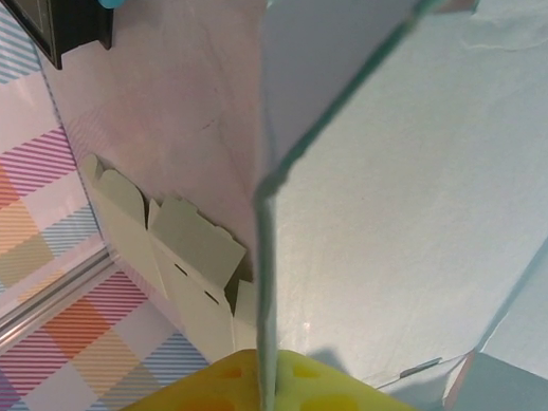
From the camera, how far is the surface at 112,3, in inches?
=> 9.3in.
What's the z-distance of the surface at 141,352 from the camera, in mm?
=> 728mm.
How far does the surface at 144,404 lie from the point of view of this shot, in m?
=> 0.067m.
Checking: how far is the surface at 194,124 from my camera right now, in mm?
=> 286mm.
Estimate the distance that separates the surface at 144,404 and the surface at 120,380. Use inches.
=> 28.6in.
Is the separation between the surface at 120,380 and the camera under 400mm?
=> No.
